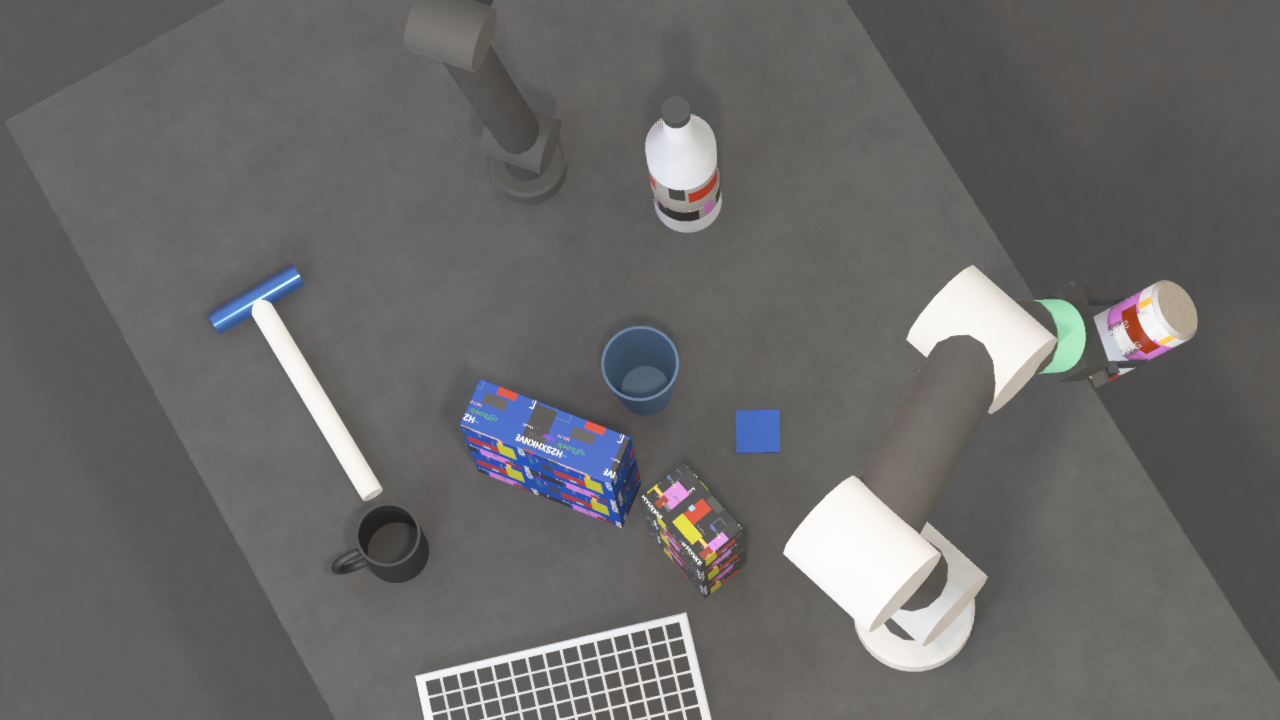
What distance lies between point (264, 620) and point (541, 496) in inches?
32.36

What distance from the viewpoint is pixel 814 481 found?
12.994ft

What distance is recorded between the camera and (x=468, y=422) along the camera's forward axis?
3.790 m

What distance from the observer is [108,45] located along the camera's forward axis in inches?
193.24

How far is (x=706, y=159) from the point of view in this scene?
386.2 cm

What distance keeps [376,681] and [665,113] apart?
700mm

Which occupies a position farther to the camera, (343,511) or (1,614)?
(1,614)

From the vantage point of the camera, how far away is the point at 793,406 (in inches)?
156.89

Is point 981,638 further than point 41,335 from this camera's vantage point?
No

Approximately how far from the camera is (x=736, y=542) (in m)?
3.811

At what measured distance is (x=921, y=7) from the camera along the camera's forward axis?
191.25 inches

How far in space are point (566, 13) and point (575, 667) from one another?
76.1 cm

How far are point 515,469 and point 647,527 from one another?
6.68 inches

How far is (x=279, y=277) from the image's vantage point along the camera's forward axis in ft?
13.227

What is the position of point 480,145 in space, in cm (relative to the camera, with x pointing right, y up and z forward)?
(-17.4, 23.4, 395.1)

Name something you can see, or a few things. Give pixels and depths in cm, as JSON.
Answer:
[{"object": "tile", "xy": [758, 431], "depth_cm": 397.6}, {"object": "can", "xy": [1147, 323], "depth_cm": 364.4}]

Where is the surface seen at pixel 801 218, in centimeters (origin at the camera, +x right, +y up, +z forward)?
(18.1, 15.8, 404.3)
